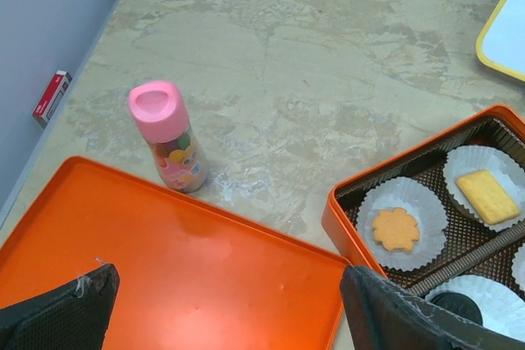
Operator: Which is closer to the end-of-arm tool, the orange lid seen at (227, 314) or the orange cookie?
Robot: Go with the orange lid.
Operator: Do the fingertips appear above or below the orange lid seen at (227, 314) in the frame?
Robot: In the frame, the fingertips are above the orange lid seen at (227, 314).
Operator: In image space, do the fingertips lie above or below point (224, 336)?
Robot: In the photo, the fingertips are above point (224, 336).
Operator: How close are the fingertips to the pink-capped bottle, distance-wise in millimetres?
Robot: 181 mm from the fingertips.
